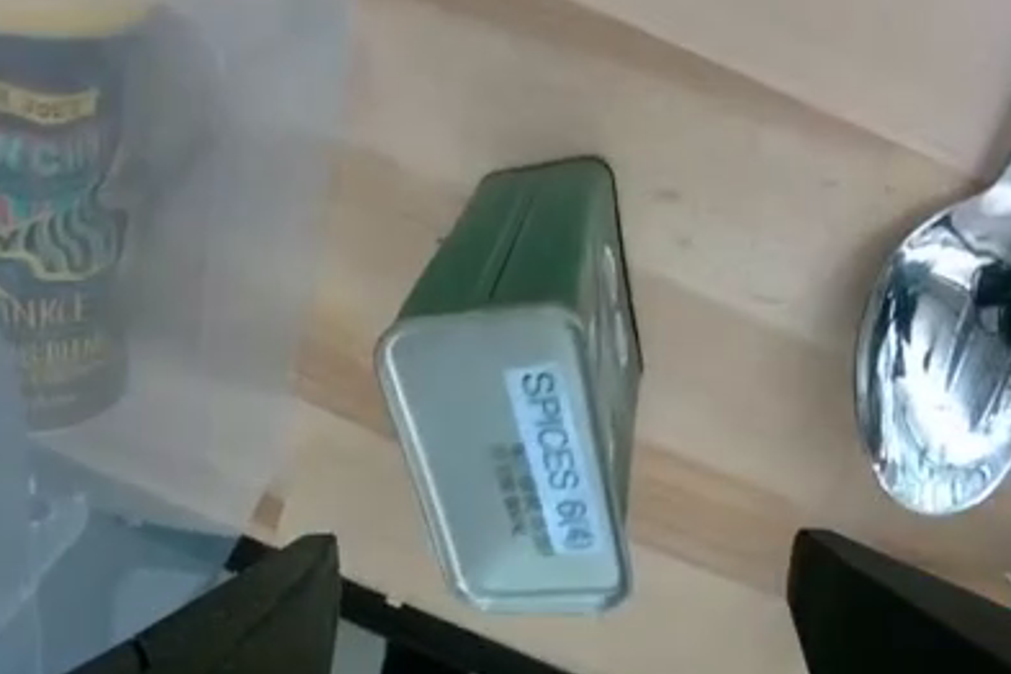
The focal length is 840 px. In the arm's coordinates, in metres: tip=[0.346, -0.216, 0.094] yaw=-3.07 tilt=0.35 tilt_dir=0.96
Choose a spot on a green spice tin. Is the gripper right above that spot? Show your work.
Green spice tin: pixel (520, 425)
Where the gripper would land: (591, 447)
Offset right in the image ≈ -0.011 m
Offset up in the image ≈ 0.003 m
Image right, in the arm's axes = (cos(yaw), sin(yaw)) = (cos(-3.07), sin(-3.07)) = (-0.997, -0.072)
Image up, in the arm's axes = (-sin(yaw), cos(yaw)) = (0.072, -0.997)
Move = offset right × image right + offset up × image up = -0.011 × (-0.997, -0.072) + 0.003 × (0.072, -0.997) = (0.011, -0.002) m
Goal = tip + move = (0.346, -0.216) + (0.011, -0.002) = (0.357, -0.218) m
Distance to move = √(0.011² + (-0.002)²) = 0.011 m
Lined up (within 0.02 m)? 0.011 < 0.02, so yes
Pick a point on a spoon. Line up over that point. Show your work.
Spoon: pixel (971, 358)
Where the gripper would land: (591, 447)
Offset right in the image ≈ 0.069 m
Offset up in the image ≈ -0.007 m, after correcting for the viewing angle (in raw pixels, the point is above the landing spot)
Image right, in the arm's axes = (cos(yaw), sin(yaw)) = (cos(-3.07), sin(-3.07)) = (-0.997, -0.072)
Image up, in the arm's axes = (-sin(yaw), cos(yaw)) = (0.072, -0.997)
Move = offset right × image right + offset up × image up = 0.069 × (-0.997, -0.072) + (-0.007) × (0.072, -0.997) = (-0.069, 0.002) m
Goal = tip + move = (0.346, -0.216) + (-0.069, 0.002) = (0.277, -0.214) m
Distance to move = √((-0.069)² + 0.002²) = 0.069 m
Already lined up (within 0.02 m)? 0.069 ≥ 0.02, so no
